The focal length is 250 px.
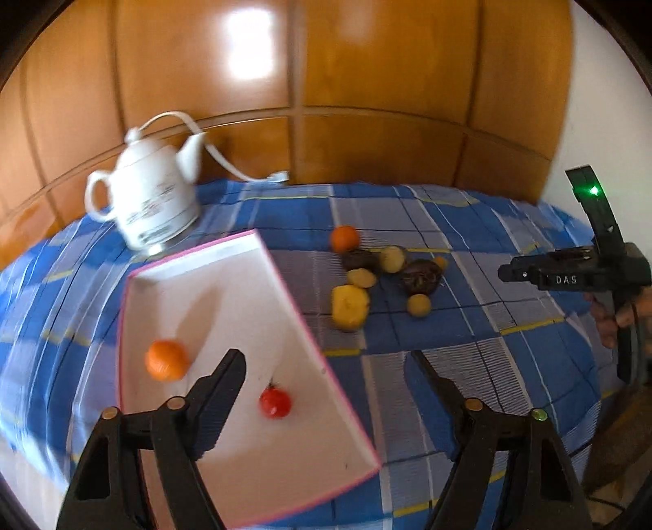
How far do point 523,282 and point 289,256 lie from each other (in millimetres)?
373

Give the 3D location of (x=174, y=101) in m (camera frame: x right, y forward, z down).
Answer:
(-0.297, 0.330, -0.363)

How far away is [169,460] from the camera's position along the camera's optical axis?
1.78 inches

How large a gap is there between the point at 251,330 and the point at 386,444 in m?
0.166

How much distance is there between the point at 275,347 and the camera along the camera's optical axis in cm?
23.0

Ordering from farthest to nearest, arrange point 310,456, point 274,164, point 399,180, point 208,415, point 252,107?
1. point 399,180
2. point 274,164
3. point 252,107
4. point 310,456
5. point 208,415

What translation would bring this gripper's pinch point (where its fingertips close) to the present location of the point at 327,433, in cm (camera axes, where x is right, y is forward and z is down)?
(0.3, 4.5, 8.5)

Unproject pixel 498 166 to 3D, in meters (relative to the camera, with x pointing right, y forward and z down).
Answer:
(0.467, 0.492, -0.314)

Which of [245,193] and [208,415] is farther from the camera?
[245,193]

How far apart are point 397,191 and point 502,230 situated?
0.767 feet

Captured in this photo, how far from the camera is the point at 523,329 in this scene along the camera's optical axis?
249mm

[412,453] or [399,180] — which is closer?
[412,453]

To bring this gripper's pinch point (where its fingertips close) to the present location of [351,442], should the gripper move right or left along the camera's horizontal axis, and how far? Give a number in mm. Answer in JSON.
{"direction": "right", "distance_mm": 22}

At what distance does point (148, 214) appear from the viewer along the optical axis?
29.2 cm

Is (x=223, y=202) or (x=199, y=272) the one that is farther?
(x=223, y=202)

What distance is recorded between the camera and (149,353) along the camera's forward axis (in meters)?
0.176

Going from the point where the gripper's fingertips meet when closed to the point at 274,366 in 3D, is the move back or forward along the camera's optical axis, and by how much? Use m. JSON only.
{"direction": "forward", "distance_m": 0.085}

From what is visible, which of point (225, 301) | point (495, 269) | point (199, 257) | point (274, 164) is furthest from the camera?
point (274, 164)

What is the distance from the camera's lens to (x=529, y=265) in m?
0.184

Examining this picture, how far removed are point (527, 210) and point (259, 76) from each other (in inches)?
28.42

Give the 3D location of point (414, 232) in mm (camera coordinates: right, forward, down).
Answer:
(147, 383, -83)

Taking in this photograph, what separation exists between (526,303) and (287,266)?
1.156 feet

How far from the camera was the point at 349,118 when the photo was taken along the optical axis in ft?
1.373

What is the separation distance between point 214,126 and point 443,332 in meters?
0.528

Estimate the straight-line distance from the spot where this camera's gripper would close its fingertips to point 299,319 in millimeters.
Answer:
92

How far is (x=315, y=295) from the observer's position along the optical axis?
28.4 centimetres

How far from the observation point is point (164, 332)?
234mm
